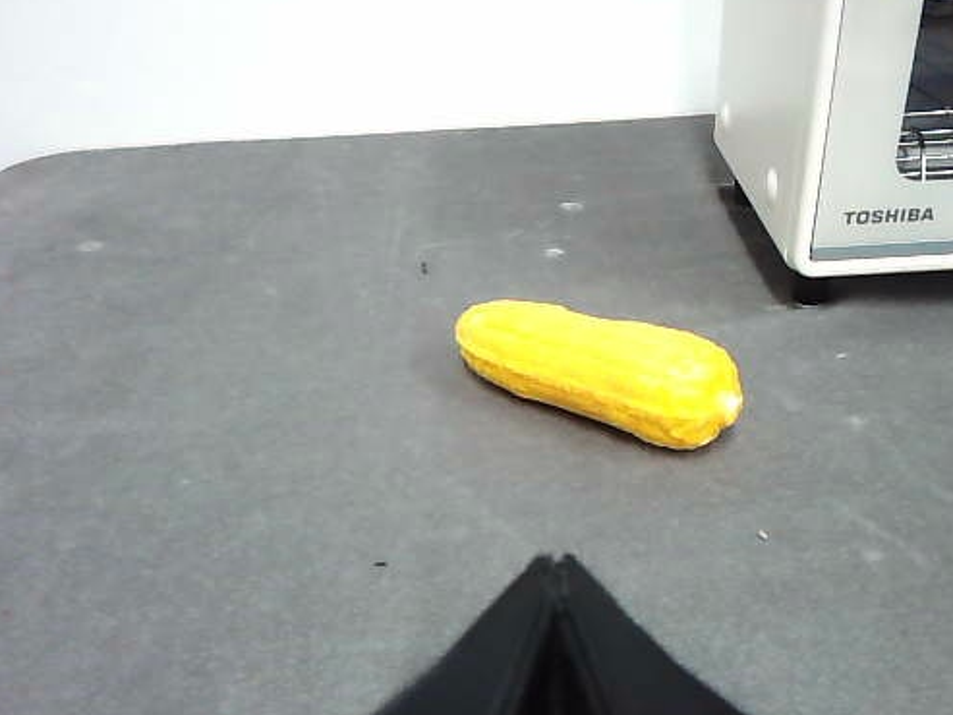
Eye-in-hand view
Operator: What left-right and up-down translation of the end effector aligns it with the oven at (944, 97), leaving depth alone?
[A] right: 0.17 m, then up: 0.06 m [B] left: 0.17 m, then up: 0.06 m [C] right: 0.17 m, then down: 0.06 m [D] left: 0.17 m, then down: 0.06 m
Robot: [A]
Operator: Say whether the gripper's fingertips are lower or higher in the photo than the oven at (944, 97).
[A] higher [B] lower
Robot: [B]
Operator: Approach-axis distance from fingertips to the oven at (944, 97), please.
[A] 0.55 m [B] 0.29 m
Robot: [B]
